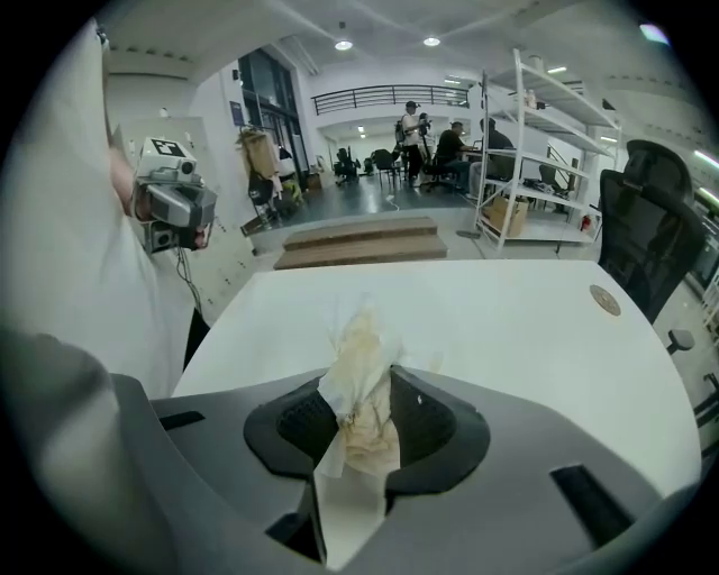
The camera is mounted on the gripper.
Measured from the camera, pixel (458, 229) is 2.1 meters away.
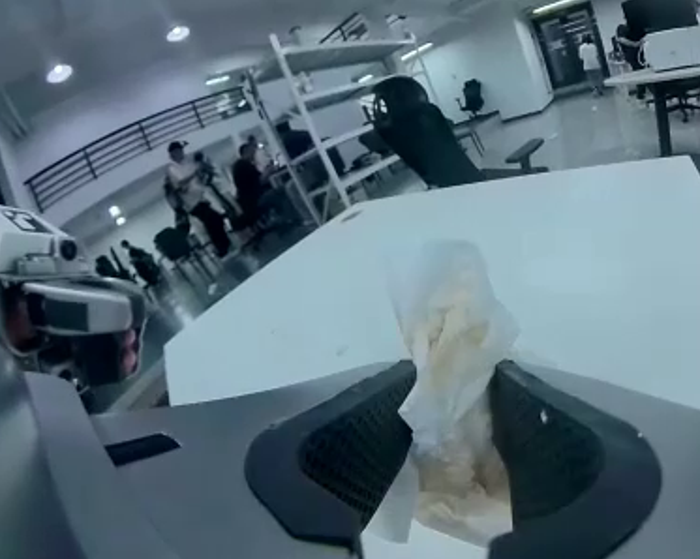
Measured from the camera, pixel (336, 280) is 0.4 meters away.
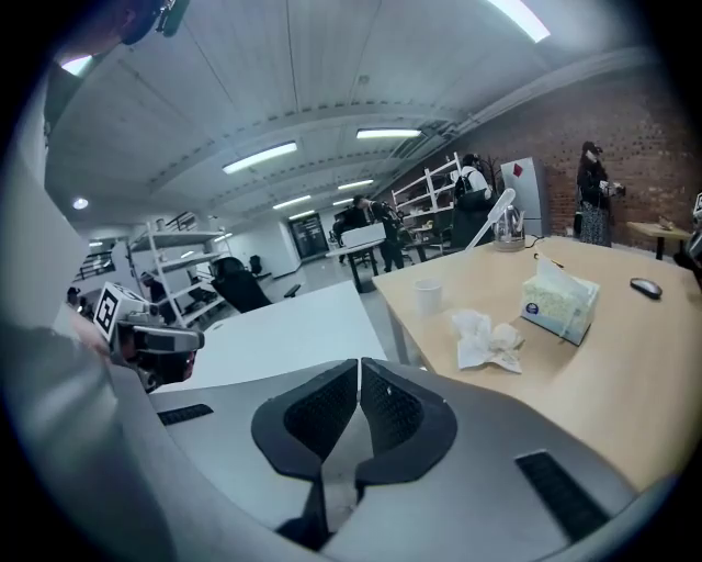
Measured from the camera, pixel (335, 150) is 3.2 meters away.
